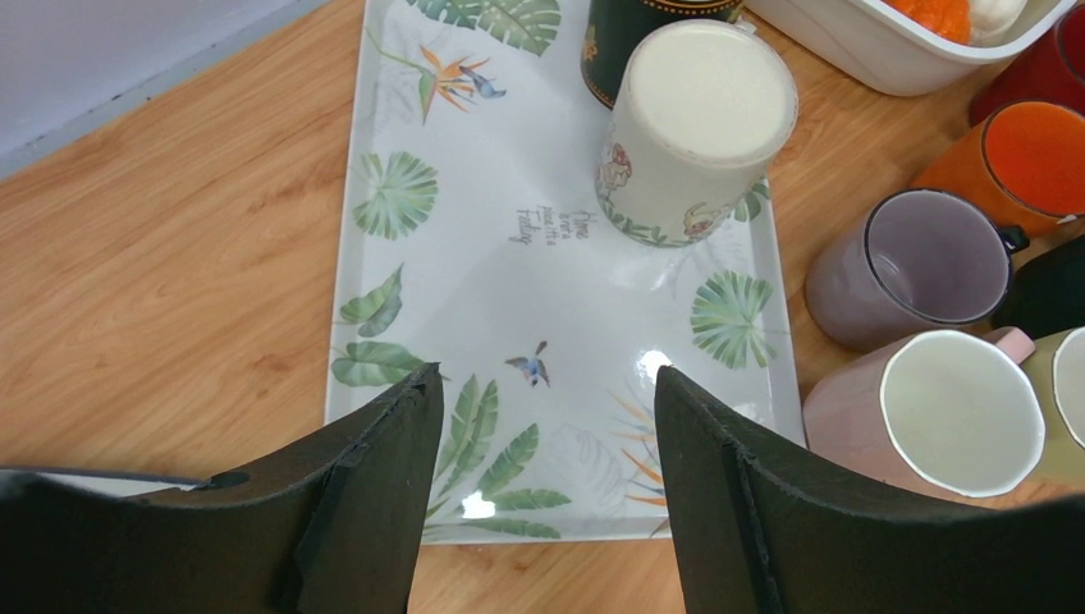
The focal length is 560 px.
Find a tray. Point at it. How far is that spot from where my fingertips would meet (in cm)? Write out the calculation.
Where the fingertips would meet: at (547, 376), depth ≈ 14.9 cm
Tray: at (495, 282), depth ≈ 39.0 cm
Ahead = object depth - fingertip depth = 39.0 - 14.9 = 24.1 cm
Right of the fingertips ≈ -3.8 cm
Down from the fingertips ≈ -3.8 cm
Total distance = √(ahead² + right² + down²) = √(24.1² + (-3.8)² + (-3.8)²) = 24.7 cm
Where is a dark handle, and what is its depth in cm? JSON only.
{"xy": [1011, 233], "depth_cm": 34.7}
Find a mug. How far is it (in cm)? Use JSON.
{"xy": [924, 418], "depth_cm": 31.8}
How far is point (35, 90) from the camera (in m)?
0.40
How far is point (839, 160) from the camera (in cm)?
44.2
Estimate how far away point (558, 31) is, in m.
0.46
